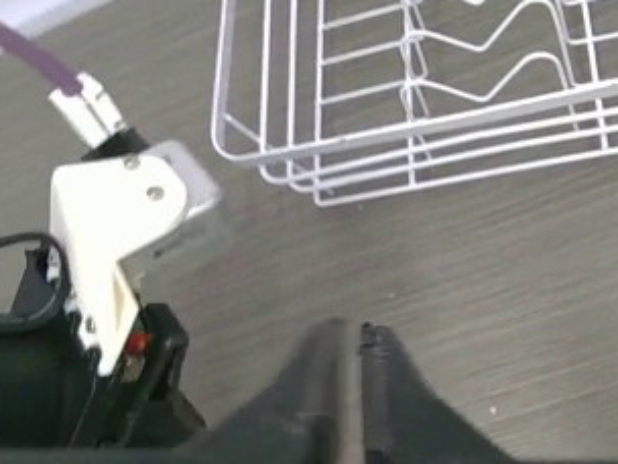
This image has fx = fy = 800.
[request] What distance is pixel <212, 406> from the camera at in centimetres?
[reply] approximately 48.9cm
[request] What distance is pixel <431, 35> from the camera at in centimetres?
[reply] approximately 50.4cm
[request] What distance is pixel <169, 117> from the camera at in centimetres?
[reply] approximately 59.6cm
[request] What distance is pixel <486, 153> from the camera at in centimetres?
[reply] approximately 46.7cm
